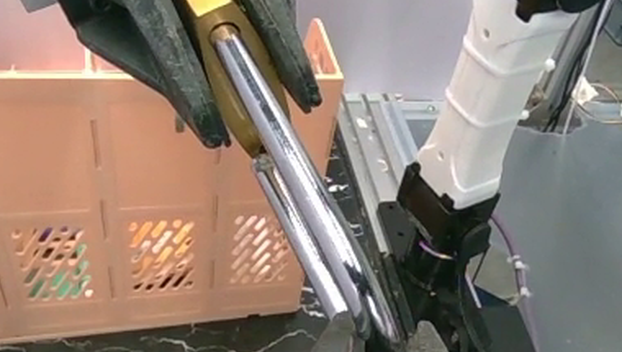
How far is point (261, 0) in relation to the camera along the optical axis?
0.166 meters

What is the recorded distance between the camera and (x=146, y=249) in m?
0.578

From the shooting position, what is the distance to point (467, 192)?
600 millimetres

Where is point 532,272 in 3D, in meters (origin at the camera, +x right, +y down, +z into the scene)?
(0.246, 0.107, 0.757)

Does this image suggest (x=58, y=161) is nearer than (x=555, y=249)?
Yes

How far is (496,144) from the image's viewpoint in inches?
22.60

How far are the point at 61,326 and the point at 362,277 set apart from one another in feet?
1.798

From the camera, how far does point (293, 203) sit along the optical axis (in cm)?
14.9

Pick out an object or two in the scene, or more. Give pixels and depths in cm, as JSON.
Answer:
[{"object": "steel shackle", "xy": [305, 195], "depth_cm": 14.5}]

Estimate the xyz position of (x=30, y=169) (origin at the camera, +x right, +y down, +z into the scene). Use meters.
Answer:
(-0.184, -0.003, 0.496)

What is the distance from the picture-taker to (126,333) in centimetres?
64.3

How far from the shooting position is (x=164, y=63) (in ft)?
0.530

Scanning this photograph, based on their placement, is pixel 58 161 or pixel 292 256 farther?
pixel 292 256

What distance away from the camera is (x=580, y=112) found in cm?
98.2

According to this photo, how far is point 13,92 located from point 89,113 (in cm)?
4.4

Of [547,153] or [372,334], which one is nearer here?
[372,334]

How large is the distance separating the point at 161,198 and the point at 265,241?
0.103 m

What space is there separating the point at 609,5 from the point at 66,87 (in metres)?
0.664
